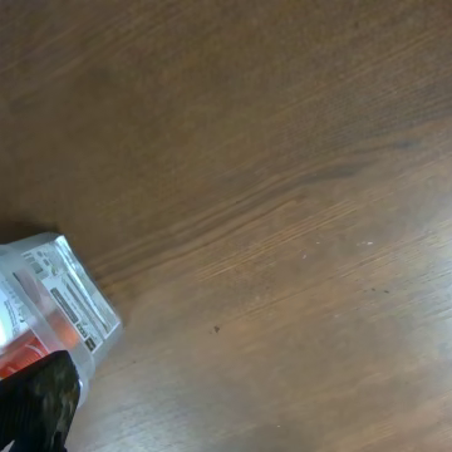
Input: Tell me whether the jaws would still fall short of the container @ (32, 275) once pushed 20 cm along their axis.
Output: No.
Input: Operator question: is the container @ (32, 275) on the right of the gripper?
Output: No.
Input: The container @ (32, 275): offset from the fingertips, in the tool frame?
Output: Left: 17.2 cm / down: 8.1 cm / forward: 17.3 cm.
